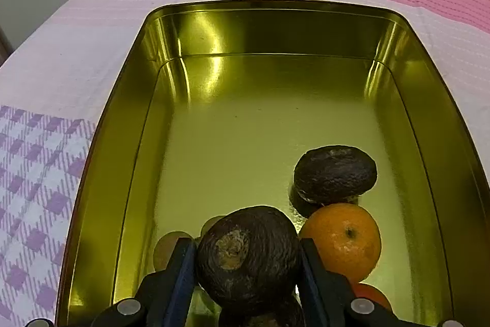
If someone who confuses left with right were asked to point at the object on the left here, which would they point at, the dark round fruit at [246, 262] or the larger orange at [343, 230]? the larger orange
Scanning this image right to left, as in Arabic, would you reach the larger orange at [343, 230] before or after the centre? before
